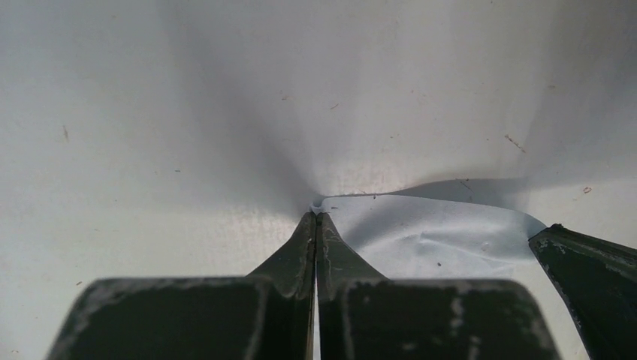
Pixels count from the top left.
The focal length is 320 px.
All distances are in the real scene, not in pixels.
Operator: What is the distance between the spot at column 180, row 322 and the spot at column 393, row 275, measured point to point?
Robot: 6.4 inches.
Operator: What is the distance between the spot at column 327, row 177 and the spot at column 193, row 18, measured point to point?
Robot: 3.1 inches.
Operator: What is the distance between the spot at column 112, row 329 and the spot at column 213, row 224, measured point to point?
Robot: 4.7 inches.
